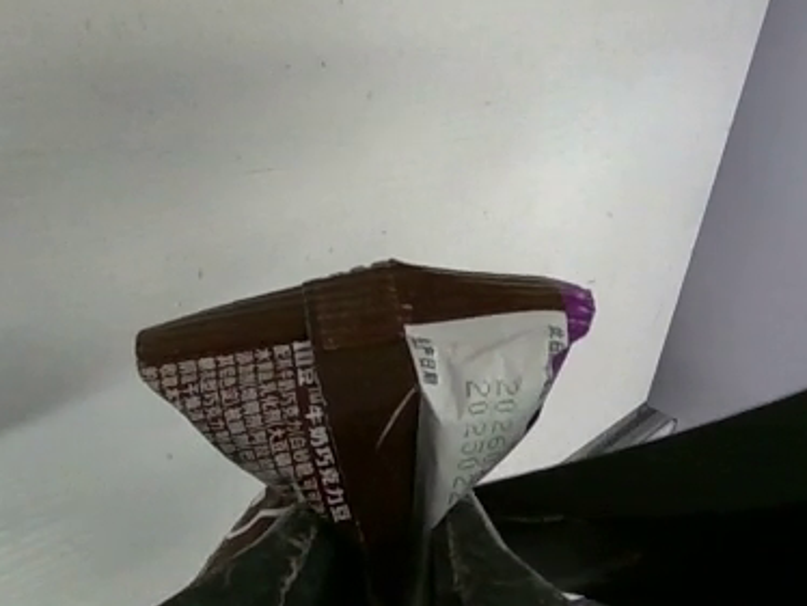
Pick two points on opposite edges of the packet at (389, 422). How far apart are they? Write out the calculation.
True size ≈ 3.8 cm
Edges: (348, 271), (420, 534)
Size in the image = √((420 - 348)² + (534 - 271)²) = 273 px
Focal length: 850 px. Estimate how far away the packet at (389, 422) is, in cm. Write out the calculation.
Depth = focal length · true size / size in the image = 850 · 3.8 / 273 = 11.8 cm
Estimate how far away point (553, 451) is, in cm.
52.4
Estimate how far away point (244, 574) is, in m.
0.097
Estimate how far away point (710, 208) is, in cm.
61.6
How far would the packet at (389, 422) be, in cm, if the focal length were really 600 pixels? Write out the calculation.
Depth = focal length · true size / size in the image = 600 · 3.8 / 273 = 8.4 cm
